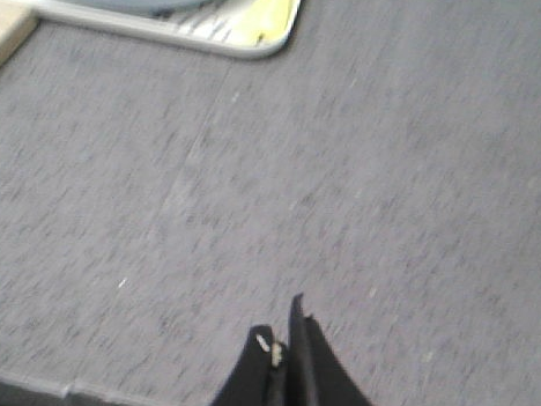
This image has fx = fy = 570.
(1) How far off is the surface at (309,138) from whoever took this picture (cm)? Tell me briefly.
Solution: From the lens, the surface at (309,138) is about 39.2 cm away.
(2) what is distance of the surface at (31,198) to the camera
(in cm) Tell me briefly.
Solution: From the viewpoint of this photo, the surface at (31,198) is 34.0 cm away.
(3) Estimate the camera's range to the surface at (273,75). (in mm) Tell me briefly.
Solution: From where the picture was taken, the surface at (273,75) is about 438 mm away.
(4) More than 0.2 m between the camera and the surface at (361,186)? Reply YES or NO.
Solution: YES
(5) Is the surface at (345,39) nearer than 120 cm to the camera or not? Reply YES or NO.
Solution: YES
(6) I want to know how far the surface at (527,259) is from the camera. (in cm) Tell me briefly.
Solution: The distance from the camera to the surface at (527,259) is 33.7 cm.
